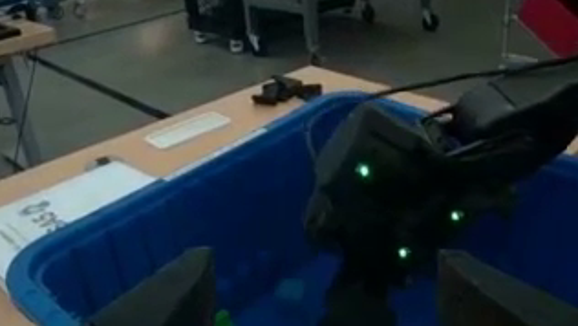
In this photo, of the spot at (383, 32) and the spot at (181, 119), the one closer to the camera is the spot at (181, 119).
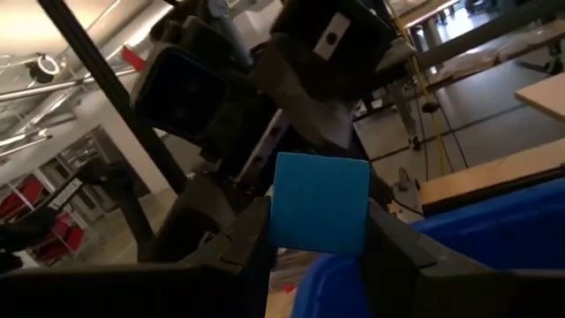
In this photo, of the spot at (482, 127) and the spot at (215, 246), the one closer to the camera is the spot at (215, 246).
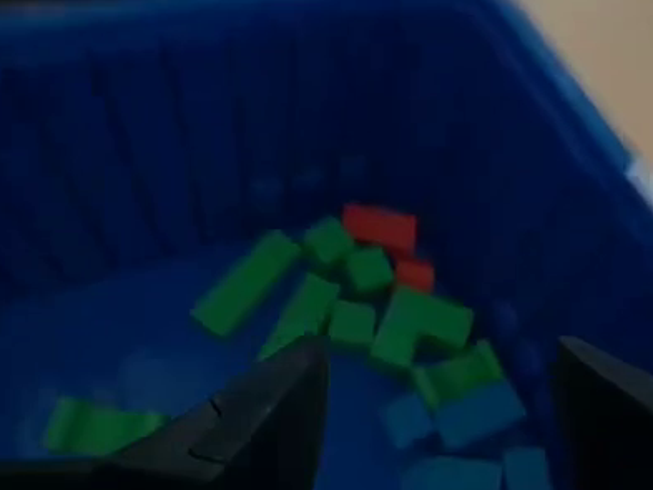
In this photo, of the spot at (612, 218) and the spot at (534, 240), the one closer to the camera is the spot at (612, 218).
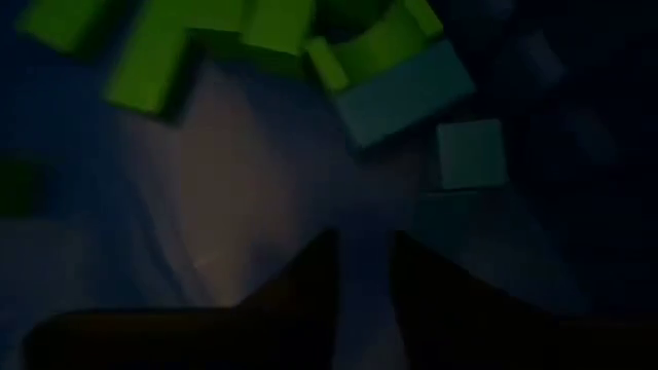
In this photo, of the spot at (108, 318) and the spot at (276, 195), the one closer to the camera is the spot at (108, 318).
